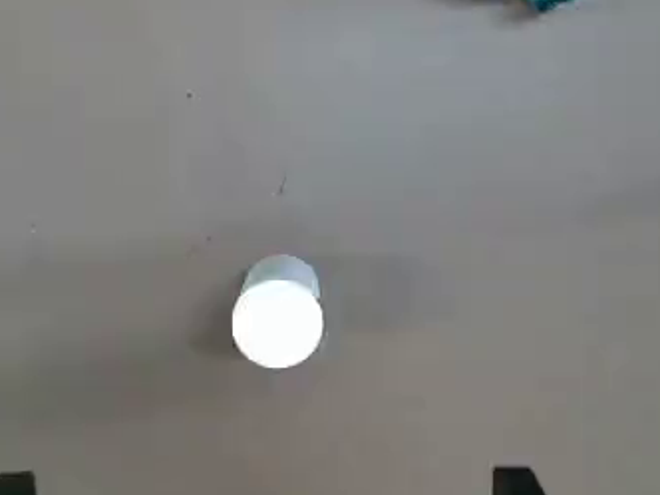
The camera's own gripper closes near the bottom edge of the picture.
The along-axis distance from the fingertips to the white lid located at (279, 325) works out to 32 cm.
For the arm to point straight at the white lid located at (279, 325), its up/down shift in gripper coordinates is 6 cm down.
